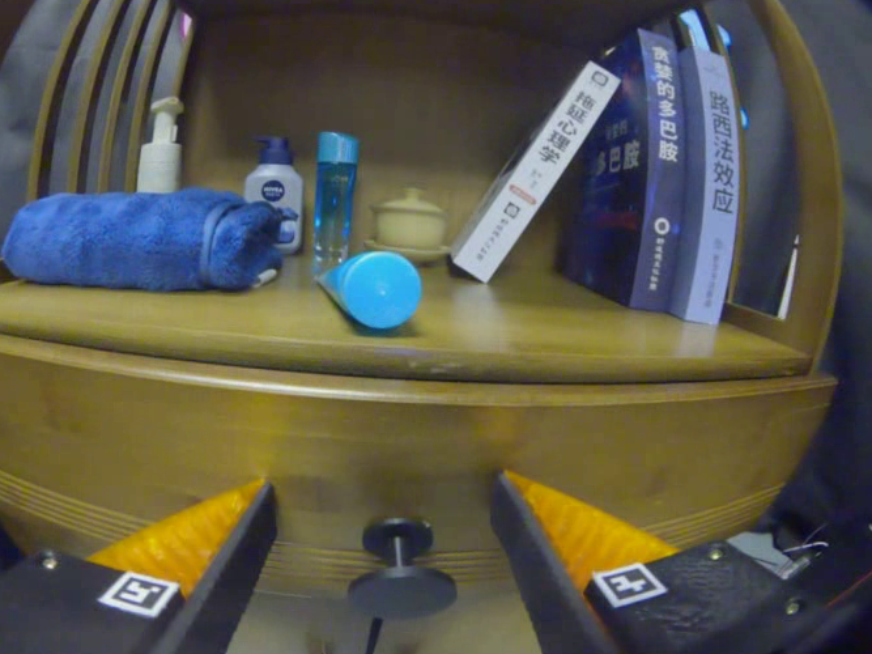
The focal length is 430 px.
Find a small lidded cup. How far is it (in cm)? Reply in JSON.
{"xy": [409, 221], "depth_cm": 38.7}
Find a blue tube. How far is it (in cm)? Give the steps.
Location: (371, 288)
Opposite edges: (345, 313), (413, 264)
Span in pixels = √((413 - 345)² + (313 - 264)²) = 84 px
True span ≈ 3.4 cm
Depth = focal length × true span / span in pixels = 430 × 3.4 / 84 = 17.4 cm
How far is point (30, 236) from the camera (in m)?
0.189
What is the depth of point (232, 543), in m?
0.095
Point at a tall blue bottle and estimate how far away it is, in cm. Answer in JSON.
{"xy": [334, 192], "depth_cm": 40.0}
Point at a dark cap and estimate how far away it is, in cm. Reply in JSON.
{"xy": [275, 151], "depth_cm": 39.7}
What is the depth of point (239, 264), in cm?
22.4
